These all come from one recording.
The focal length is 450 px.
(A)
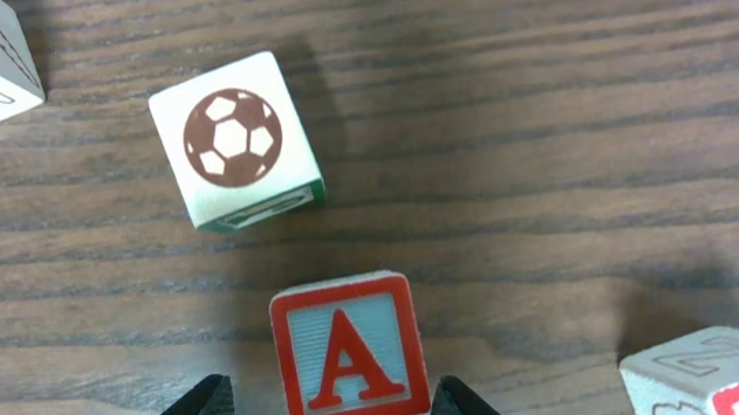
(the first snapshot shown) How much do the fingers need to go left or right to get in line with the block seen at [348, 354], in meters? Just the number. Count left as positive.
-0.005

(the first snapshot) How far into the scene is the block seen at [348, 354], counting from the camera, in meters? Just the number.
0.092

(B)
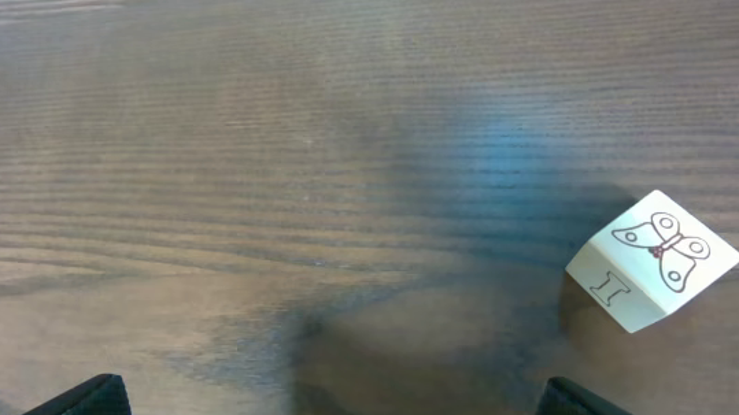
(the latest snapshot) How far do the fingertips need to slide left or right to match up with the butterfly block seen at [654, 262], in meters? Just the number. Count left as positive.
-0.099

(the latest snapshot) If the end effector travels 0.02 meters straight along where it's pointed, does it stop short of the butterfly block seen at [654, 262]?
Yes.

